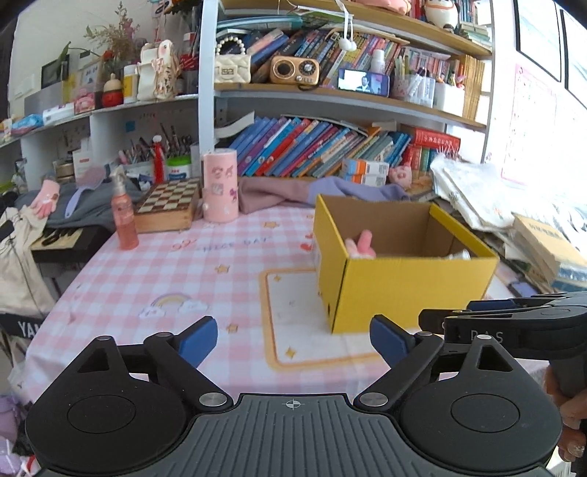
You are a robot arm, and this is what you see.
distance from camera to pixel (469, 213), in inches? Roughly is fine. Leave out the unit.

23

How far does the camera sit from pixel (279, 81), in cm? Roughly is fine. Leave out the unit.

64

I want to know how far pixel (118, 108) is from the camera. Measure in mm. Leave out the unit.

629

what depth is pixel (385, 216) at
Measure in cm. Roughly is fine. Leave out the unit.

49

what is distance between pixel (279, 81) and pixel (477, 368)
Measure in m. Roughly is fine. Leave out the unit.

0.77

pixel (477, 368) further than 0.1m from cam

No

